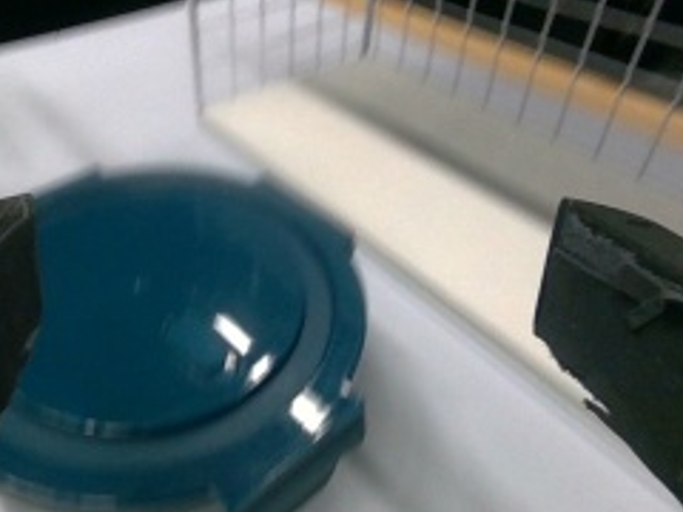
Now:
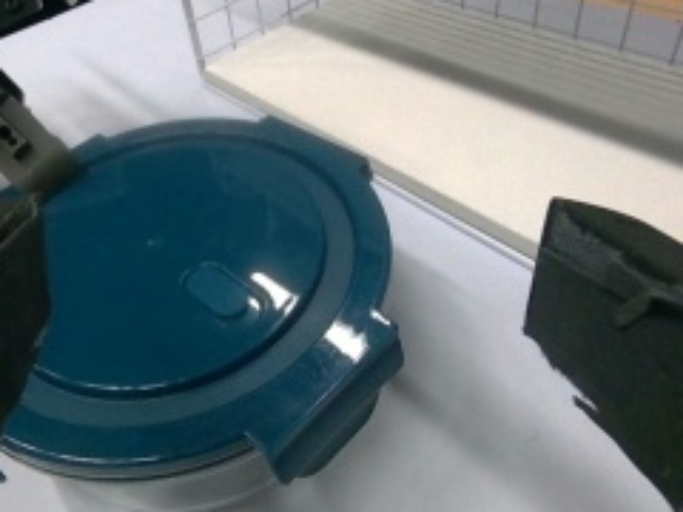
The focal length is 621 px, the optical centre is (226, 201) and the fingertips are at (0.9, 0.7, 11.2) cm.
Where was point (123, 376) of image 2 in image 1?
[95, 414]
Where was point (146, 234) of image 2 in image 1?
[133, 278]
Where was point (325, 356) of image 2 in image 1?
[293, 422]
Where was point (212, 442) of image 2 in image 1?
[176, 489]
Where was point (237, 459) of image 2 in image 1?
[197, 510]
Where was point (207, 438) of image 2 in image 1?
[171, 484]
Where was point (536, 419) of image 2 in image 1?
[485, 503]
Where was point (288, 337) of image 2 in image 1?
[259, 397]
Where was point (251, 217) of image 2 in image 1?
[236, 275]
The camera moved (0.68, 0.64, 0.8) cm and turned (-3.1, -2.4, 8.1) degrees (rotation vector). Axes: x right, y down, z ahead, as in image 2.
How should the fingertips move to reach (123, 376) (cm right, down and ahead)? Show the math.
Same point in image 1: (95, 414)
Lens distortion: small
With the camera's turn undone = (95, 414) rotated by (3.1, 2.4, -8.1) degrees = (152, 390)
Shift in x = 152 - 123 = 29 px
Pixels from centre = 152 - 226 = -74 px
Depth = (focal length · move right - pixels from centre · move ahead) / shift = (621 · 0.68 - (-74) · 0.8) / 29 = (422.28 - (-59.2)) / 29 = 481.48 / 29 = 16.6 cm
Right of the camera = (x - centre x) · depth / focal length = (123 - 226) · 16.6 / 621 = -2.8 cm
Down from the camera = (y - centre y) · depth / focal length = (376 - 201) · 16.6 / 621 = 4.7 cm
From the fingertips = (right, down, depth) - fingertips = (-2.8, 4.7, 16.6) - (0.9, 0.7, 11.2) = (-3.7, 4.0, 5.4) cm
Between the fingers? no
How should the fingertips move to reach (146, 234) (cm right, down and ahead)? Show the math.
Same point in image 1: (133, 278)
Lens distortion: small
With the camera's turn undone = (133, 278) rotated by (3.1, 2.4, -8.1) degrees = (169, 254)
Shift in x = 169 - 146 = 23 px
Pixels from centre = 169 - 226 = -57 px
Depth = (focal length · move right - pixels from centre · move ahead) / shift = (621 · 0.68 - (-57) · 0.8) / 23 = (422.28 - (-45.6)) / 23 = 467.88 / 23 = 20.3 cm
Right of the camera = (x - centre x) · depth / focal length = (146 - 226) · 20.3 / 621 = -2.6 cm
Down from the camera = (y - centre y) · depth / focal length = (234 - 201) · 20.3 / 621 = 1.1 cm
From the fingertips = (right, down, depth) - fingertips = (-2.6, 1.1, 20.3) - (0.9, 0.7, 11.2) = (-3.5, 0.4, 9.1) cm
Between the fingers? no
